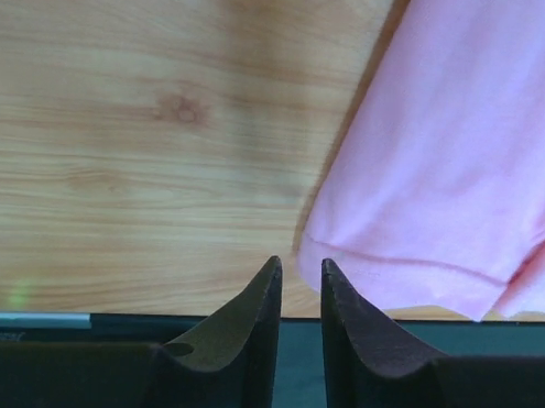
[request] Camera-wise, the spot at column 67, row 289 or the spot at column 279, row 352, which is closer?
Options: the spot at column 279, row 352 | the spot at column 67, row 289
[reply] the spot at column 67, row 289
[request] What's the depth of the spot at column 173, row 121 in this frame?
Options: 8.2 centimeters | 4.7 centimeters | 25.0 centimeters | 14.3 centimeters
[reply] 14.3 centimeters
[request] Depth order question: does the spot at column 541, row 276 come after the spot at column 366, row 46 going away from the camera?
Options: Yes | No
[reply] Yes
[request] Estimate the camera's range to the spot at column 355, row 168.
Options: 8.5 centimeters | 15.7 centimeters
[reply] 15.7 centimeters
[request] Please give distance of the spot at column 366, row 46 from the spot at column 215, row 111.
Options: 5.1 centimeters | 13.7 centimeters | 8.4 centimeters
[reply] 5.1 centimeters
